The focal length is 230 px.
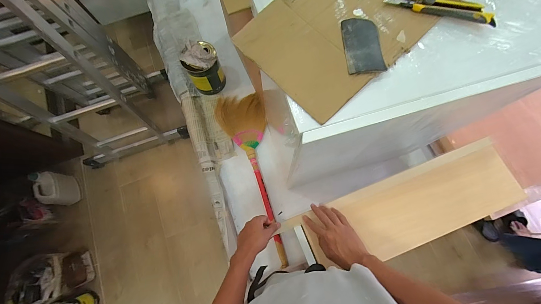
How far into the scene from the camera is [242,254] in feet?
1.657

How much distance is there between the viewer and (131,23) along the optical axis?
1.679 metres

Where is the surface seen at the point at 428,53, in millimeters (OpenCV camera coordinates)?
(297, -185, 440)

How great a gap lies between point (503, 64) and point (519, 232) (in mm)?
1307

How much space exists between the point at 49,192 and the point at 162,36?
101.3 cm

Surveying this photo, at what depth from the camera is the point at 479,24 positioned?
0.435 meters

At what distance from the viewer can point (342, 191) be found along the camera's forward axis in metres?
1.007

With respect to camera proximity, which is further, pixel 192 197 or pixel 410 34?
pixel 192 197

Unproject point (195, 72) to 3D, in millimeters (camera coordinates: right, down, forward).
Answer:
(-330, -351, 1035)

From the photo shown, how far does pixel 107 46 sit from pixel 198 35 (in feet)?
1.470

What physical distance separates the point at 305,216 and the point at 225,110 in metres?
0.658

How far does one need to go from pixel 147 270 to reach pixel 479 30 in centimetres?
160.1

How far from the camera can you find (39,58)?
118.6cm

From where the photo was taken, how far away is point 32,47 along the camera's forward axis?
3.771 feet

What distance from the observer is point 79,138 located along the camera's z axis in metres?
1.249

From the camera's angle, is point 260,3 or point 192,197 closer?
point 260,3

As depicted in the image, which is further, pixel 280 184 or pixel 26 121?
pixel 26 121

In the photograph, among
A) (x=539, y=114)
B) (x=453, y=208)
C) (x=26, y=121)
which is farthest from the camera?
(x=26, y=121)

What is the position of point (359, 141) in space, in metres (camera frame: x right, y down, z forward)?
(0.369, -0.043, 0.970)

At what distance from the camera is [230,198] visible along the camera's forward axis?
1052 millimetres

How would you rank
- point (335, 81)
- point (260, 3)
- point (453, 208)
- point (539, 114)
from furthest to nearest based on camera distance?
point (539, 114) → point (453, 208) → point (260, 3) → point (335, 81)

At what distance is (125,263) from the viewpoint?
128.9 cm

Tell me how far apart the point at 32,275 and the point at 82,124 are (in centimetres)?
90.4
